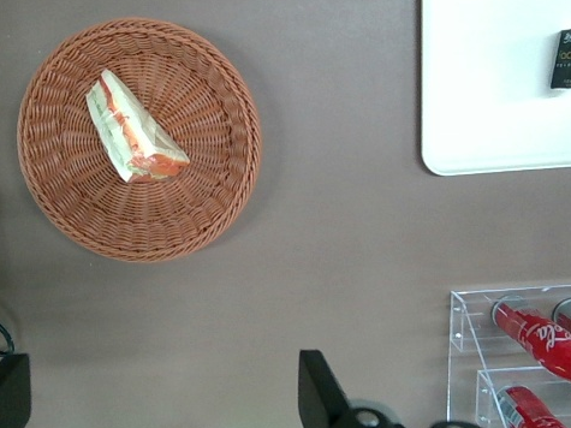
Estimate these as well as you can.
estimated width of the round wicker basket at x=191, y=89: 290 millimeters.
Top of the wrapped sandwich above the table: 128 millimeters.
